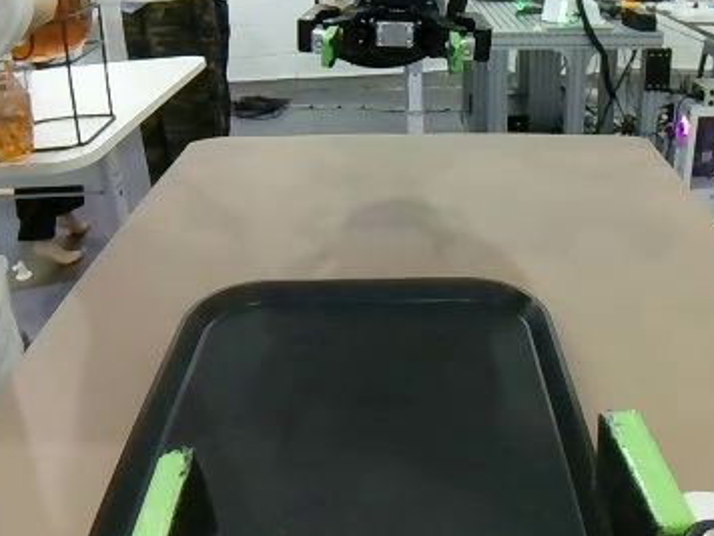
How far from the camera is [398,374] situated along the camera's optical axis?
1.555 feet

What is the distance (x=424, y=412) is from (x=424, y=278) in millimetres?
132

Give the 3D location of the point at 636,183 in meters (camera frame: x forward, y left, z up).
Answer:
(0.726, -0.297, 0.089)

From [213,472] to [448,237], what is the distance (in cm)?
31.9

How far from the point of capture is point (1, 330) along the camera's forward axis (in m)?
0.586

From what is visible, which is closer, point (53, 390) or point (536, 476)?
point (536, 476)

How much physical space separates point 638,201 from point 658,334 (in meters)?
0.235

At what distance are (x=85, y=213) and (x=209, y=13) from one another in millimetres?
926

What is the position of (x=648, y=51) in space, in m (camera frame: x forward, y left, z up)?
(2.034, -0.895, 0.668)

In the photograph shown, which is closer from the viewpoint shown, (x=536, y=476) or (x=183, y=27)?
(x=536, y=476)

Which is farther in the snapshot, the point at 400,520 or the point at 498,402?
the point at 498,402

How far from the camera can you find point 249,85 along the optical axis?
3.760 meters

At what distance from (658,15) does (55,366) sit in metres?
2.213

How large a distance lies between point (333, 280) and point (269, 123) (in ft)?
10.125

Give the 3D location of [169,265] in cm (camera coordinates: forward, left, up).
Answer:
(60.9, 16.2, 0.1)

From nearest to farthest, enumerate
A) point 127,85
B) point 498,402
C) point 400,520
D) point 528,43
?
point 400,520, point 498,402, point 127,85, point 528,43

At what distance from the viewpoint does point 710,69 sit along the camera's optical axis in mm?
2346

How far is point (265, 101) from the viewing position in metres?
3.742

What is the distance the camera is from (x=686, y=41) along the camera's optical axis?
230.7 centimetres

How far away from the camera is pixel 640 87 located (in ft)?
6.953

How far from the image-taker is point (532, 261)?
0.591 m

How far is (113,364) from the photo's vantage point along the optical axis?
1.606ft

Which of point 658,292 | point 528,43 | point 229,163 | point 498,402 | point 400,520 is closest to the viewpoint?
point 400,520
